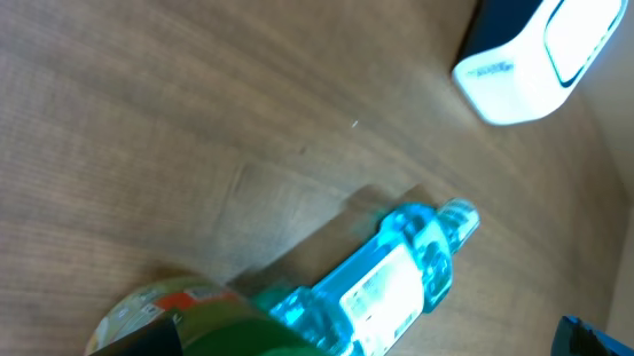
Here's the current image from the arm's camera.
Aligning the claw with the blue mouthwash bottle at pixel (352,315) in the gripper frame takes 0.3 inches to the left and 2.7 inches down.
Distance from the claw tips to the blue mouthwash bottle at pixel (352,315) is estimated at 4.3 inches.
